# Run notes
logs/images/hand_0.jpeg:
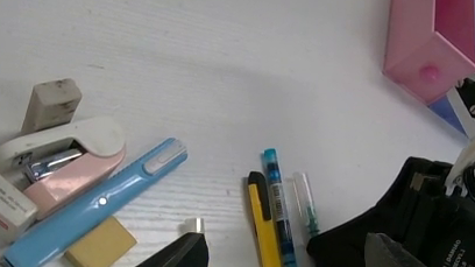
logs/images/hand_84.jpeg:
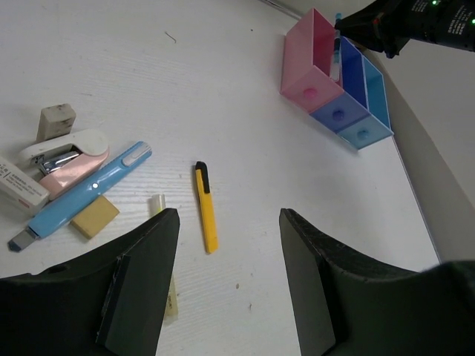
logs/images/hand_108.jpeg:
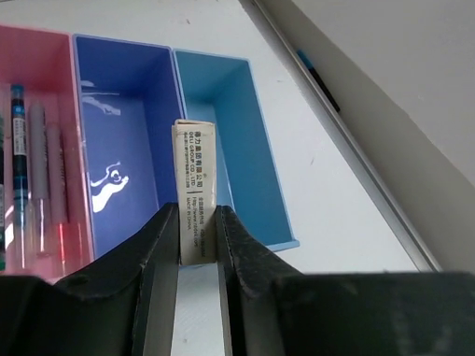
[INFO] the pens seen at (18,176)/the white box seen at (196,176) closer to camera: white box
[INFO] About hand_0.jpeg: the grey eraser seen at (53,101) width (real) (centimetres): 3
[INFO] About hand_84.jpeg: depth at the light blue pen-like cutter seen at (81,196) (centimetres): 24
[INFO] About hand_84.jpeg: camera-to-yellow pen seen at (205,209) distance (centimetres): 32
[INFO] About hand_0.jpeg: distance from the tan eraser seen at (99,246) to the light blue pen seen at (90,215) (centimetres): 2
